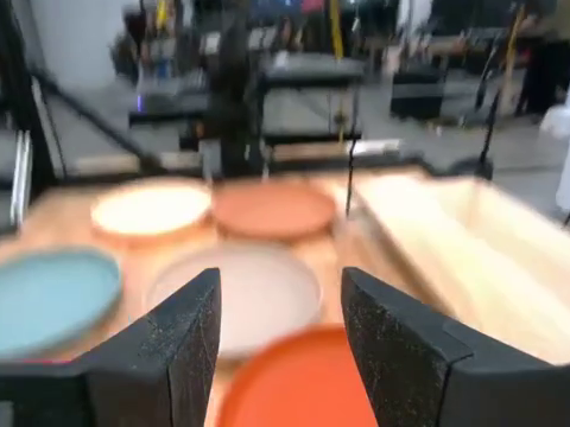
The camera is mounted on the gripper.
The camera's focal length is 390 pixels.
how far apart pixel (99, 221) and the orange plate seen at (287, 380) about 38.6 cm
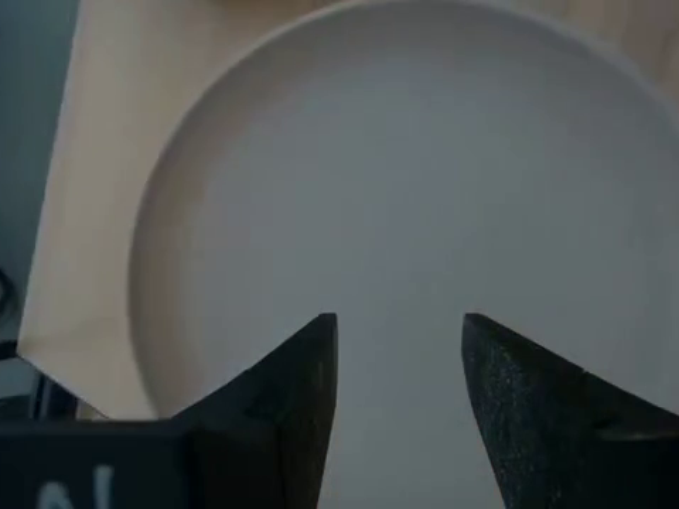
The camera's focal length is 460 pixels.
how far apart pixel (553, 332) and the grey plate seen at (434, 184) about 7.6 cm
